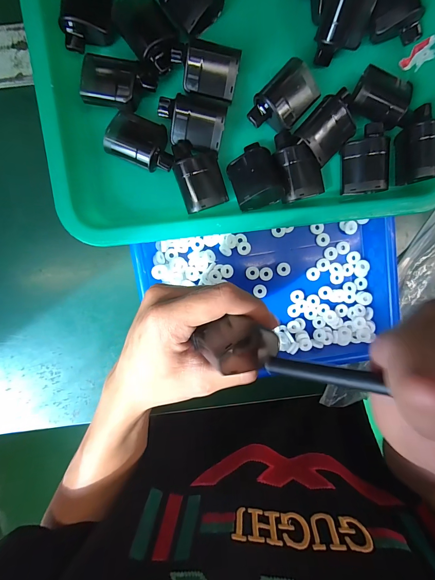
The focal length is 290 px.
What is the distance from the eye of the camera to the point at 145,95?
0.787ft

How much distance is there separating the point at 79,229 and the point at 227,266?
0.451 ft

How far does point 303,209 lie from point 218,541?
0.265 metres

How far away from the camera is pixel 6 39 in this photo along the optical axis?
0.268 meters

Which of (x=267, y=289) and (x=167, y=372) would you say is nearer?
(x=167, y=372)

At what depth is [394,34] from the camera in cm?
23.9

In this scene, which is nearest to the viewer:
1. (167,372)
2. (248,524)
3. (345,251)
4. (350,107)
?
(167,372)

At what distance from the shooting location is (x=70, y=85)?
0.237 metres

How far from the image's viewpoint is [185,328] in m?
0.166

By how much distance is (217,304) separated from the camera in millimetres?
163

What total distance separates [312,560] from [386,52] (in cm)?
39.4

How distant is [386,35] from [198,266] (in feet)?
0.825

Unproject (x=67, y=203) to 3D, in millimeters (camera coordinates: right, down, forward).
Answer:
(-121, -70, 232)

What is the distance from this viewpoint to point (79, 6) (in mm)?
224

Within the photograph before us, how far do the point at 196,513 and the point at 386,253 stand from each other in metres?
0.280

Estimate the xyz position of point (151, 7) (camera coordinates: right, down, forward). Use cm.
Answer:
(-5.3, -22.7, 23.2)

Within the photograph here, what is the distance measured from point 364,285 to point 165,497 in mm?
270

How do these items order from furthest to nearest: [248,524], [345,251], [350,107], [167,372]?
[345,251] > [350,107] > [248,524] > [167,372]

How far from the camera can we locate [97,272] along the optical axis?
30.5 centimetres

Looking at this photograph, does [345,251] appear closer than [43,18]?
No

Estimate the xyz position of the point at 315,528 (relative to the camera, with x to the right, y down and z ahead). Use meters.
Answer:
(0.070, 0.168, 0.204)

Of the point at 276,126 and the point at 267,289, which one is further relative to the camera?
the point at 267,289

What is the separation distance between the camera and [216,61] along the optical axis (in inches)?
8.85
